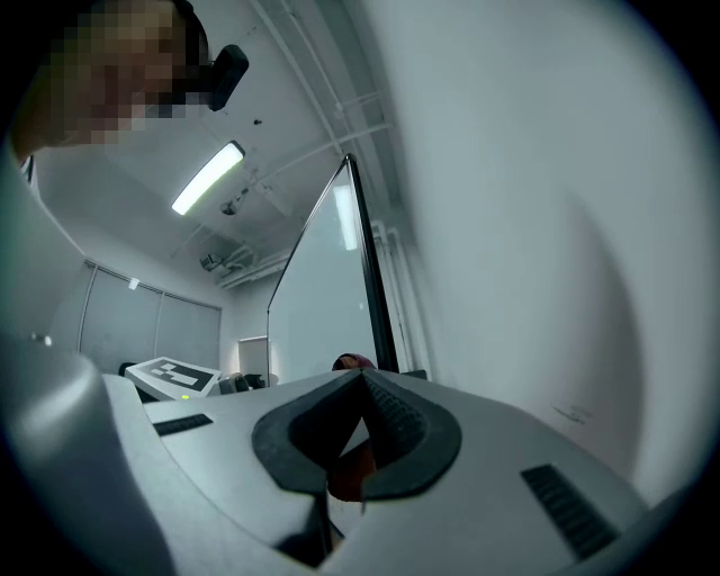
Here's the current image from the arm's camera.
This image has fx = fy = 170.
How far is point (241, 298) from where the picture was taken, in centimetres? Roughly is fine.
310 cm.
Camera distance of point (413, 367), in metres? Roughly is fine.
2.02 m.
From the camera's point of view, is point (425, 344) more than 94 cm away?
Yes.
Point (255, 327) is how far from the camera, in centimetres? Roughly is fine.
284 cm.
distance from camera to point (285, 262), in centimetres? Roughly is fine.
251 cm.
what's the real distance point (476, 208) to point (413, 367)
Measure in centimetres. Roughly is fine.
199 cm.
